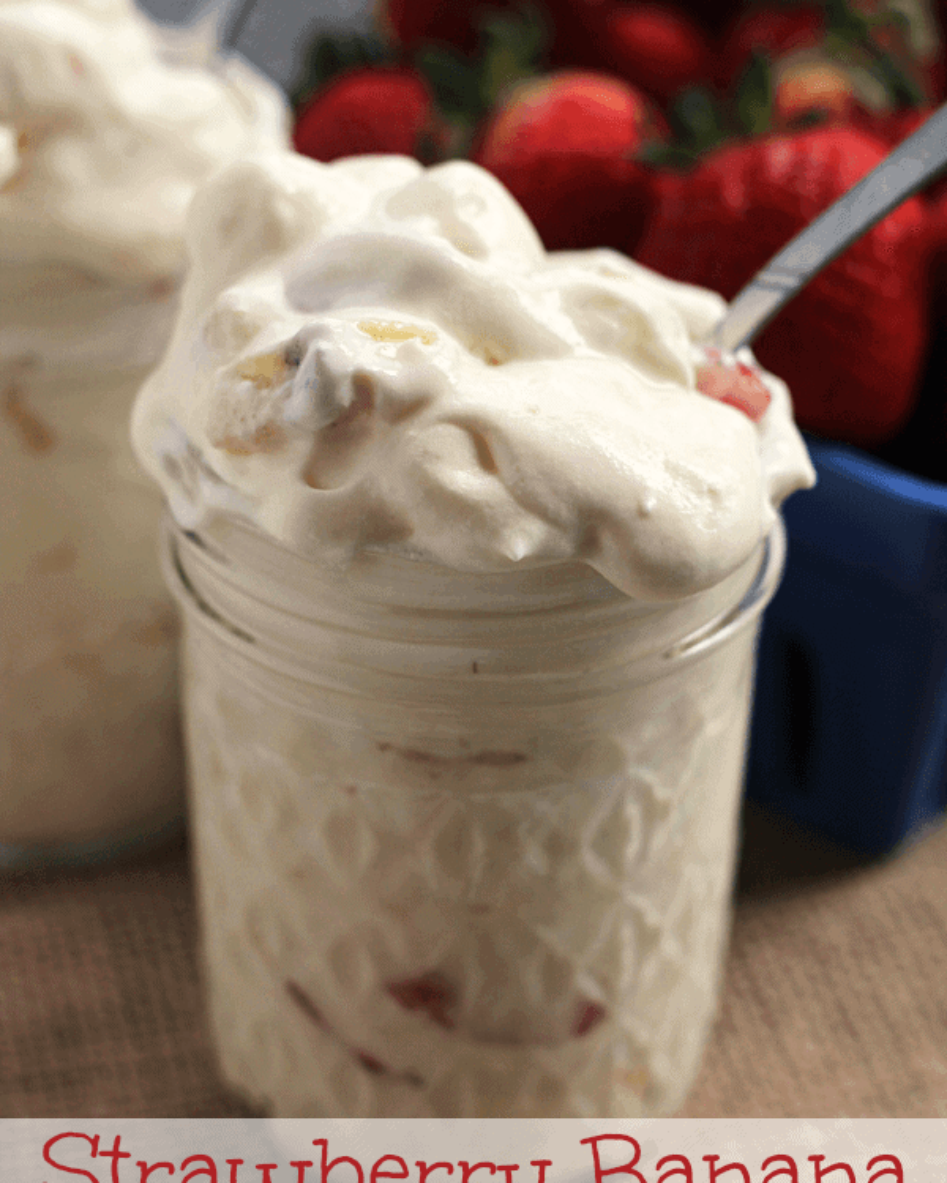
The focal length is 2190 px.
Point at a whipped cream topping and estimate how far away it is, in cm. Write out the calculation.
Pixel: (450, 385)
Edge pixels: (185, 305), (805, 485)
Size in the image = √((805 - 185)² + (485 - 305)²) = 646 px
Real size ≈ 7.3 cm
Depth = focal length × real size / size in the image = 2190 × 7.3 / 646 = 24.7 cm
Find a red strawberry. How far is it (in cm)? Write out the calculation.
Pixel: (840, 308)
Edge pixels: (720, 150), (906, 415)
Size in the image = √((906 - 720)² + (415 - 150)²) = 324 px
Real size ≈ 4.7 cm
Depth = focal length × real size / size in the image = 2190 × 4.7 / 324 = 31.8 cm
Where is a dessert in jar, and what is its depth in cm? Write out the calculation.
Pixel: (456, 644)
Edge pixels: (409, 163), (496, 1109)
Size in the image = √((496 - 409)² + (1109 - 163)²) = 950 px
Real size ≈ 11.3 cm
Depth = focal length × real size / size in the image = 2190 × 11.3 / 950 = 26.0 cm
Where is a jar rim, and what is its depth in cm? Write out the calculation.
Pixel: (441, 647)
Edge pixels: (180, 604), (744, 628)
Size in the image = √((744 - 180)² + (628 - 604)²) = 565 px
Real size ≈ 6.7 cm
Depth = focal length × real size / size in the image = 2190 × 6.7 / 565 = 26.0 cm
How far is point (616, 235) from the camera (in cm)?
34.3
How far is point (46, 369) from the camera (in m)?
0.302
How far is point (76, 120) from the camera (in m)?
0.298
